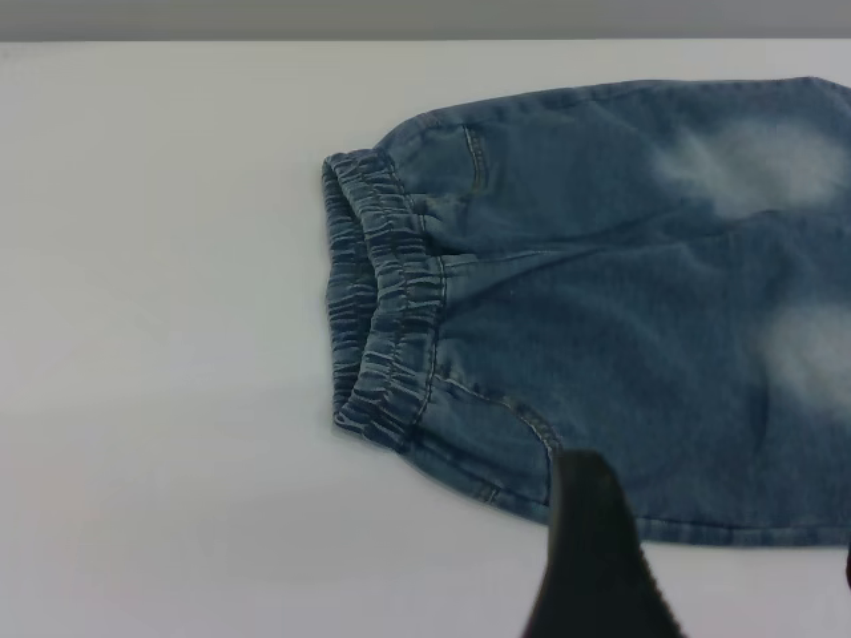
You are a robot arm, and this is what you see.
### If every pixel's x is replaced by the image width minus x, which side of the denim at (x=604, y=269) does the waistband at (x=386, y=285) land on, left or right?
right

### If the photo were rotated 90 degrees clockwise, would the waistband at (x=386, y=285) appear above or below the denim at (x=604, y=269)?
above

